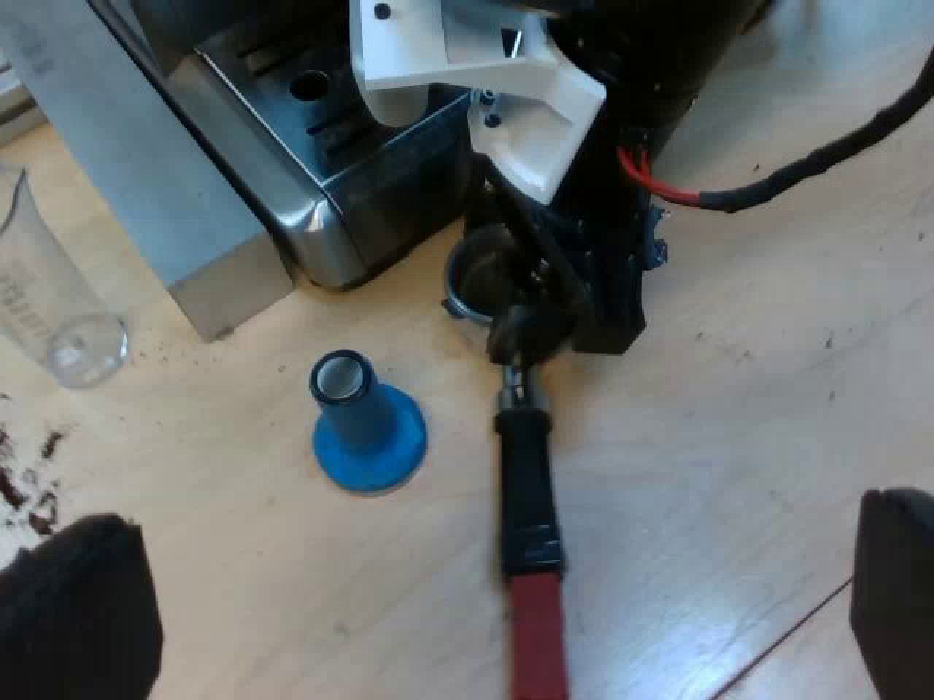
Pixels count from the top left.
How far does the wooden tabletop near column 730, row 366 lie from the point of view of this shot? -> 41 cm from the camera.
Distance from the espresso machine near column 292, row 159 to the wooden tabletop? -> It's about 22 cm.
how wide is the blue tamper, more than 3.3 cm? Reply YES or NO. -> YES
